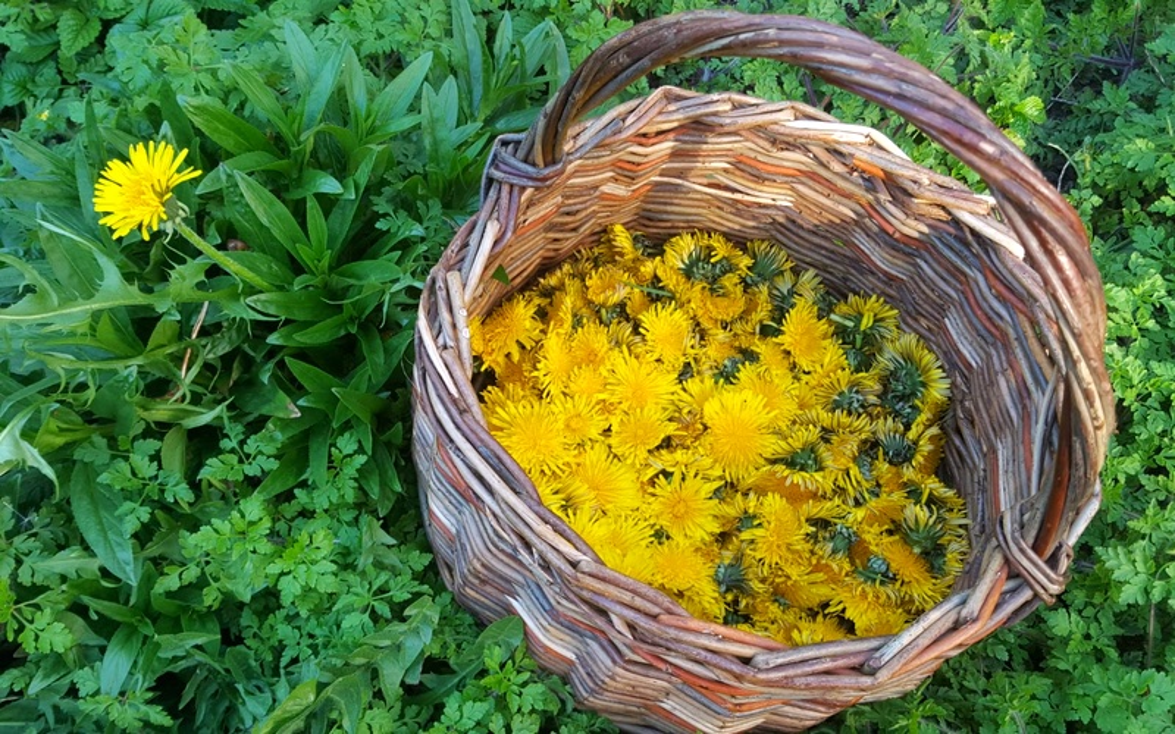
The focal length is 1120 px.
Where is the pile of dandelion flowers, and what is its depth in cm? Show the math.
Location: (730, 432)
Edge pixels: (501, 304), (959, 568)
Size in pixels = √((959 - 501)² + (568 - 304)²) = 529 px
Physical size ≈ 25.8 cm
Distance = focal length × physical size / size in pixels = 1120 × 25.8 / 529 = 54.6 cm
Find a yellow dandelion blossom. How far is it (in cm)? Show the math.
Location: (140, 188)
Edge pixels: (105, 225), (185, 149)
Size in pixels = √((185 - 105)² + (225 - 149)²) = 110 px
Physical size ≈ 4.4 cm
Distance = focal length × physical size / size in pixels = 1120 × 4.4 / 110 = 44.8 cm
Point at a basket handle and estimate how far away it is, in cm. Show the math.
Location: (924, 112)
Edge pixels: (642, 24), (1100, 284)
Size in pixels = √((1100 - 642)² + (284 - 24)²) = 527 px
Physical size ≈ 17.6 cm
Distance = focal length × physical size / size in pixels = 1120 × 17.6 / 527 = 37.4 cm
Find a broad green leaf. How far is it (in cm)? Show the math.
Location: (102, 523)
Edge pixels: (75, 464), (131, 584)
Size in pixels = √((131 - 75)² + (584 - 464)²) = 132 px
Physical size ≈ 6.0 cm
Distance = focal length × physical size / size in pixels = 1120 × 6.0 / 132 = 50.9 cm
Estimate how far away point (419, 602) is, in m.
0.49
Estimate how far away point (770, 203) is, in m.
0.57
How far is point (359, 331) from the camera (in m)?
0.55
